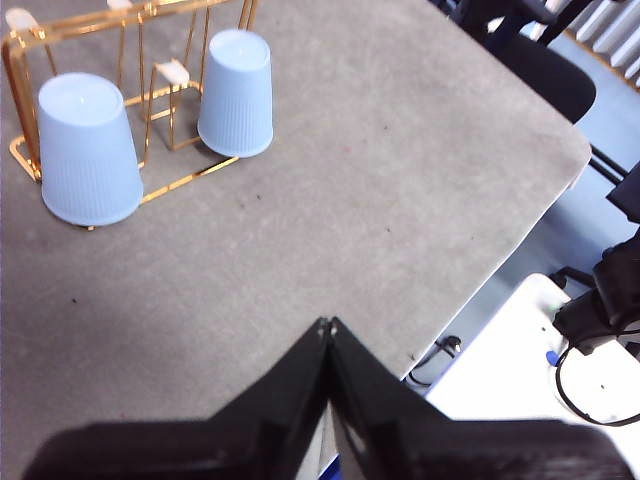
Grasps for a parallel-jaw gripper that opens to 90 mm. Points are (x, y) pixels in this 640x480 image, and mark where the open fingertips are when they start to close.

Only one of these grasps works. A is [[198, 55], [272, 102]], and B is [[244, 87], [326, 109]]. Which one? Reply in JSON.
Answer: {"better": "A", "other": "finger_hits_object"}

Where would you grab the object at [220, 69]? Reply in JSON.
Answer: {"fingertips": [[193, 69], [279, 93]]}

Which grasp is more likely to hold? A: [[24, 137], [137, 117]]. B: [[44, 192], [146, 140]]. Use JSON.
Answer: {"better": "A", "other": "slips"}

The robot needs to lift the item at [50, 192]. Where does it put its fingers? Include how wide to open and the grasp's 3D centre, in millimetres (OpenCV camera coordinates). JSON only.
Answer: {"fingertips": [[23, 138], [144, 133]], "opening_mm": 85, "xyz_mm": [-189, -82, 358]}

